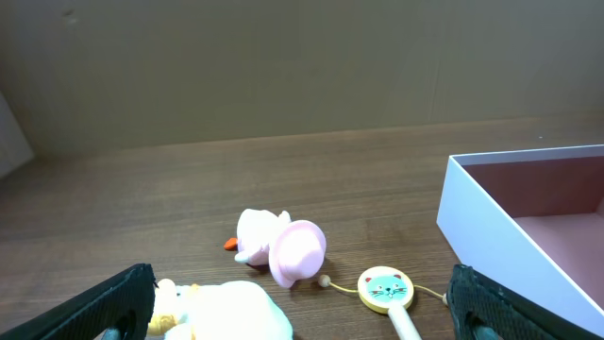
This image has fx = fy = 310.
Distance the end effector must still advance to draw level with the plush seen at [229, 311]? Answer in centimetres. around 7.5 centimetres
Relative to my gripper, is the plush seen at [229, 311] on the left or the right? left
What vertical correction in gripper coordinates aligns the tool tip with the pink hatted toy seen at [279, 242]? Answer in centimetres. down 11.0 centimetres
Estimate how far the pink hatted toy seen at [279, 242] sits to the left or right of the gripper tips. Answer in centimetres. left 2.1 centimetres
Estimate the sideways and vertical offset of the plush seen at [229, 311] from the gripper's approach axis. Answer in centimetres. left 5.0 centimetres and down 10.7 centimetres
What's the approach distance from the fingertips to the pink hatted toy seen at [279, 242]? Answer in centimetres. around 15.2 centimetres
